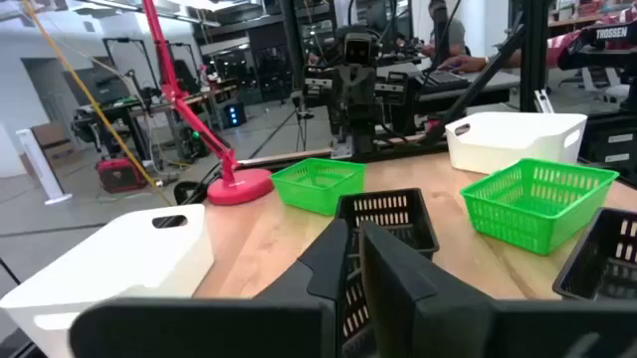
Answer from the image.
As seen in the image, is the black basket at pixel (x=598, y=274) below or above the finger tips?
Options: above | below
below
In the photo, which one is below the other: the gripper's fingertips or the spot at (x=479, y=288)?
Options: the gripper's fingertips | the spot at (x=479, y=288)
the spot at (x=479, y=288)
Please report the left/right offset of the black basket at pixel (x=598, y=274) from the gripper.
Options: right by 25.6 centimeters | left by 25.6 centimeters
right by 25.6 centimeters
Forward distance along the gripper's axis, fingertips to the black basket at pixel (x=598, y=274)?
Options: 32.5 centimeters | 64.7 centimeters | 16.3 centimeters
16.3 centimeters
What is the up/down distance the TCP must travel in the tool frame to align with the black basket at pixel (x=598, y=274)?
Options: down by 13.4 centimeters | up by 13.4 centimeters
down by 13.4 centimeters
